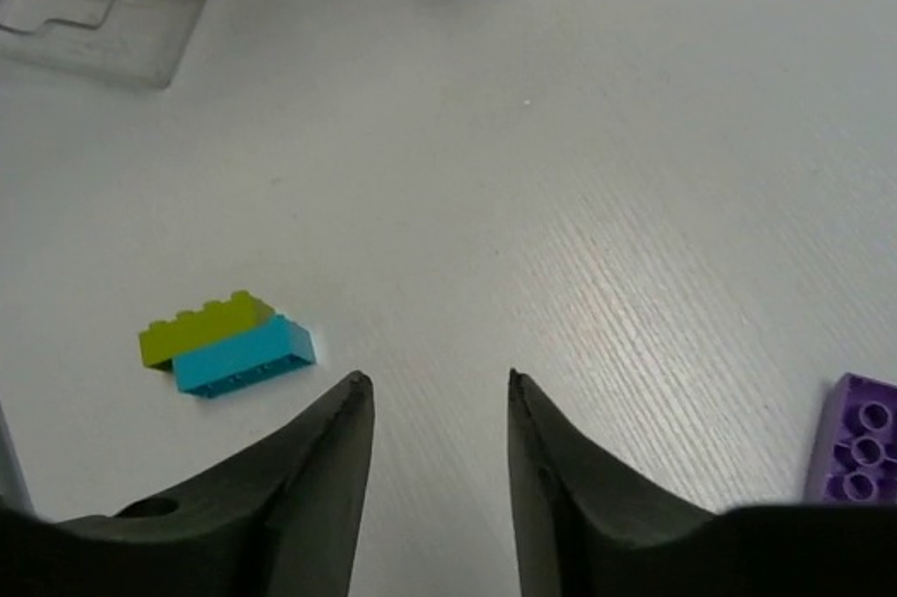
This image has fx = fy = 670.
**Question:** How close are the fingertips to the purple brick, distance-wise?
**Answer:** Around 9.4 in.

